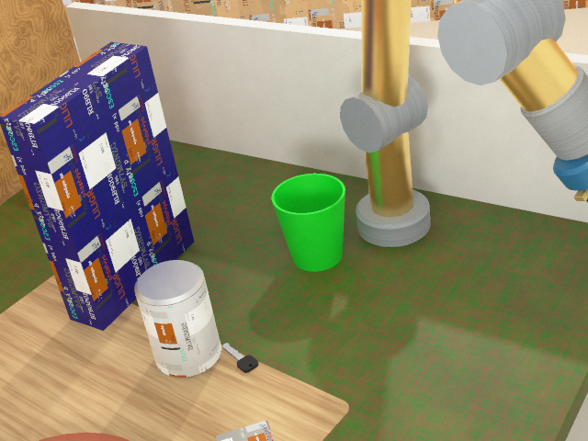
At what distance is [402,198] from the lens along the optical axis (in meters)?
1.11

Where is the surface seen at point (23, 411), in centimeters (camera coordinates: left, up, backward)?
(29.1, -20.5, -97.9)

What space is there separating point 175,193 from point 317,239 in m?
0.19

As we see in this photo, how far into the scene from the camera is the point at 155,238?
1.12 m

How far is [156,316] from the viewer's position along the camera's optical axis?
3.072 feet

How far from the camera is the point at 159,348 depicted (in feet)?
3.17

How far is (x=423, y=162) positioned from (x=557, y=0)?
18.59 inches

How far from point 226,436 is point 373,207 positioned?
0.36m

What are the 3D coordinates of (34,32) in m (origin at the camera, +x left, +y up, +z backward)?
(0.394, 0.286, -1.383)

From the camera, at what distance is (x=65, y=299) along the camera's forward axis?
1075 millimetres

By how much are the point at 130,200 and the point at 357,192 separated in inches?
12.88

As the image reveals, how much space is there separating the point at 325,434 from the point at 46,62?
2.640 ft

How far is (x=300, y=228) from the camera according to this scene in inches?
41.98

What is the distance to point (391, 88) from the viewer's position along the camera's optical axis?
102.1 cm

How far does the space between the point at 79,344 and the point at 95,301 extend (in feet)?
0.18

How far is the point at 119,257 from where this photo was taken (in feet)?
3.51

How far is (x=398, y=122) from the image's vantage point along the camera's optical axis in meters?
1.04

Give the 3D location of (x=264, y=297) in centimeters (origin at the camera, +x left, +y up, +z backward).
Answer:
(3.5, -9.1, -108.6)
